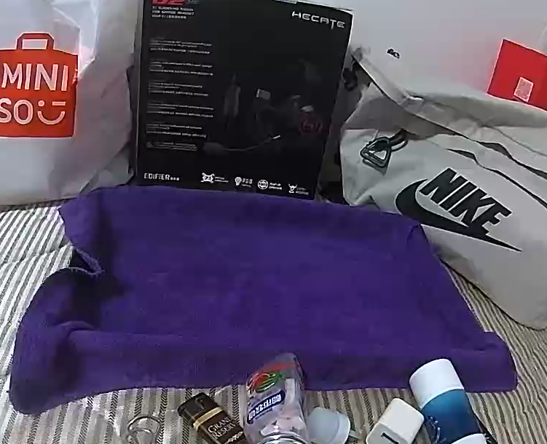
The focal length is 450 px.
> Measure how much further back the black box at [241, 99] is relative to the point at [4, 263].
4.7 inches
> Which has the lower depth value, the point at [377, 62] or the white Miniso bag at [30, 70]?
the white Miniso bag at [30, 70]
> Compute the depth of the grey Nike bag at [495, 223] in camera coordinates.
16.8 inches
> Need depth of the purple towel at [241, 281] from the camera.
14.9 inches
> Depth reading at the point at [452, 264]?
18.8 inches
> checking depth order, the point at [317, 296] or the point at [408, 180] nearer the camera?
the point at [317, 296]
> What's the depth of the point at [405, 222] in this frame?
18.8 inches
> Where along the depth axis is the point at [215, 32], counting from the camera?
17.1 inches
